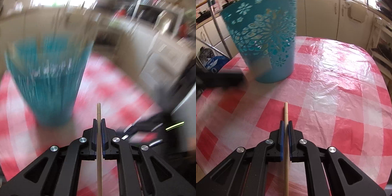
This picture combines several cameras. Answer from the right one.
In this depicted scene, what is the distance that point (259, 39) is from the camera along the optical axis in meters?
0.111

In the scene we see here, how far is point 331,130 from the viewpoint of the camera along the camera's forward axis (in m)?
0.140

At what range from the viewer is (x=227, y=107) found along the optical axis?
17.1 cm

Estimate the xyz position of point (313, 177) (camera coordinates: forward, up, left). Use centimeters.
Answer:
(4.1, -4.9, -1.4)

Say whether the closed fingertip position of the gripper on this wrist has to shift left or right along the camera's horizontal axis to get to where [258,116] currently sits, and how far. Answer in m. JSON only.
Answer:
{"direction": "left", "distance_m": 0.055}

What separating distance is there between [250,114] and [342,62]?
0.285 metres

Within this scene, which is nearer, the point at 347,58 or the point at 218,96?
the point at 218,96

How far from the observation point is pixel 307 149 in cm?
6.9

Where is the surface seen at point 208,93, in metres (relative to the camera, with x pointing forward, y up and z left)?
(0.198, 0.018, 0.263)

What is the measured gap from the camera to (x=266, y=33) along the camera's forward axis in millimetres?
107

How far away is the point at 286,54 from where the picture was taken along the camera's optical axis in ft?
0.523

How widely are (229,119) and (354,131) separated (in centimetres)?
24.5

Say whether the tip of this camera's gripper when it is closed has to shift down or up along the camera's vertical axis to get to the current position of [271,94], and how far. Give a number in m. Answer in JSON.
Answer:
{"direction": "up", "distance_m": 0.048}

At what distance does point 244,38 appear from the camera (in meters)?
0.103

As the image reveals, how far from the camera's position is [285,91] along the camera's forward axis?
190 millimetres

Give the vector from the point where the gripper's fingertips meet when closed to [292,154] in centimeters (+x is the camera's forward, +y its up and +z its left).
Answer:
(-5.9, -0.7, -0.9)

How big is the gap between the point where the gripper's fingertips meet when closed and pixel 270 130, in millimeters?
36

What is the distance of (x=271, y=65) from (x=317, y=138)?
14.9 centimetres

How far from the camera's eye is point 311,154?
2.49 inches

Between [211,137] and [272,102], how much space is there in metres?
0.163

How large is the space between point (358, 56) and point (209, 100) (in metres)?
0.532

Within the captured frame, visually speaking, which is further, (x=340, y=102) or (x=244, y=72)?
(x=244, y=72)

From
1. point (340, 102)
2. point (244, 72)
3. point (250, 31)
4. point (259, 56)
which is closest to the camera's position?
point (250, 31)

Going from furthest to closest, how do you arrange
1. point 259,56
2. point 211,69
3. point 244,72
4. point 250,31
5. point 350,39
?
point 350,39, point 211,69, point 244,72, point 259,56, point 250,31

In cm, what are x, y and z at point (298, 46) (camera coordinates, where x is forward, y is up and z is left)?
(30.1, 18.5, -1.9)

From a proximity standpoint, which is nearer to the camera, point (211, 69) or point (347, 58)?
point (347, 58)

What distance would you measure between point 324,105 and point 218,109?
237mm
